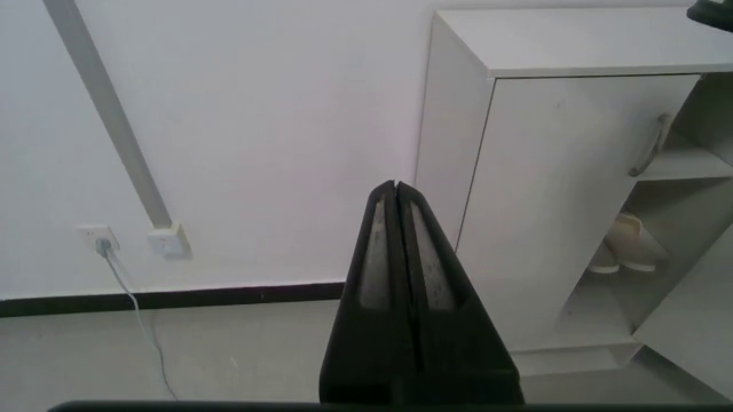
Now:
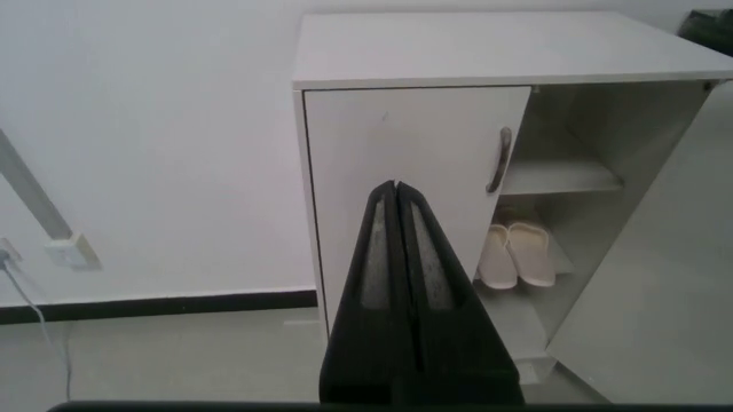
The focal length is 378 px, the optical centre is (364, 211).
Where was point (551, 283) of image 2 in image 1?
[652, 268]
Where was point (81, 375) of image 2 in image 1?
[174, 361]
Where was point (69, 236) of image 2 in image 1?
[169, 225]
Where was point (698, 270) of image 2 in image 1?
out of view
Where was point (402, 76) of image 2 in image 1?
[587, 66]
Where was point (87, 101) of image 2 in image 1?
[212, 94]
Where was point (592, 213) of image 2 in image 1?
[694, 200]
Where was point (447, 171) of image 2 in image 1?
[599, 156]
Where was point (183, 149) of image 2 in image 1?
[293, 140]
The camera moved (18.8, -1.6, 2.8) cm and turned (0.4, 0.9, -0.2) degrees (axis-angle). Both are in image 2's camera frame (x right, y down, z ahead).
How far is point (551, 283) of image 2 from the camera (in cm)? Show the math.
Same point in image 1: (652, 268)
Lens distortion: small
Corrected for the turn = (652, 268) rotated by (-0.4, -0.9, 0.2) degrees = (643, 271)
Parallax in x = 643 - 551 = 92 px
Pixels from centre = 643 - 364 = 279 px
Depth = (focal length · move right - pixels from centre · move ahead) / parallax = (378 · 18.8 - 279 · 2.8) / 92 = (7106.4 - 781.2) / 92 = 6325.2 / 92 = 68.8 cm
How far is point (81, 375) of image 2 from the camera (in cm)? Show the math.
Same point in image 1: (174, 361)
Lens distortion: small
Corrected for the turn = (174, 361) rotated by (-0.4, -0.9, 0.2) degrees = (165, 365)
Parallax in x = 165 - 81 = 84 px
Pixels from centre = 165 - 364 = -199 px
Depth = (focal length · move right - pixels from centre · move ahead) / parallax = (378 · 18.8 - (-199) · 2.8) / 84 = (7106.4 - (-557.2)) / 84 = 7663.6 / 84 = 91.2 cm
